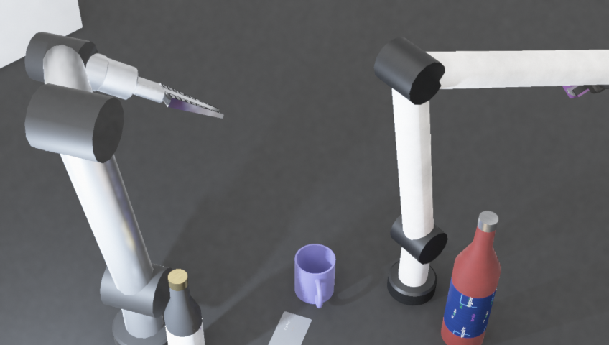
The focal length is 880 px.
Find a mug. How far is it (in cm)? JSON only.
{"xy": [312, 282], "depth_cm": 157.4}
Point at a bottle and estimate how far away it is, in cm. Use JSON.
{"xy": [472, 287], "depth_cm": 142.3}
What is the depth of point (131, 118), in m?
1.993
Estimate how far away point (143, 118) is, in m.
1.994
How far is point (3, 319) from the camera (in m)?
1.581
